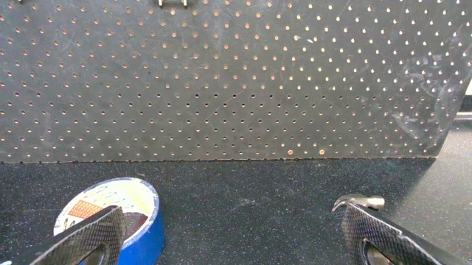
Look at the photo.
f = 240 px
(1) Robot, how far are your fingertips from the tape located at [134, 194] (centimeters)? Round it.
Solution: approximately 20 cm
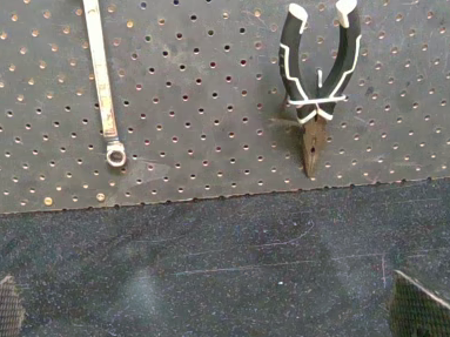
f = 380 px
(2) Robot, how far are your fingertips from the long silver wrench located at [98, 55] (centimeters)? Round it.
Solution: approximately 26 cm
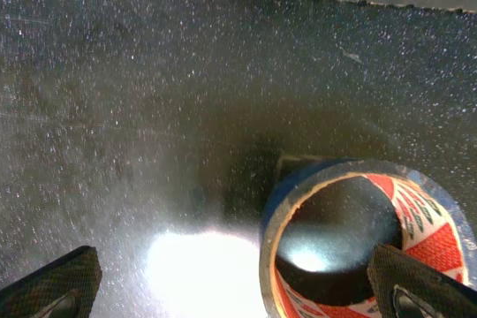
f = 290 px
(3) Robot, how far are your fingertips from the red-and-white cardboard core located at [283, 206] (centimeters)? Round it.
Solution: approximately 3 cm
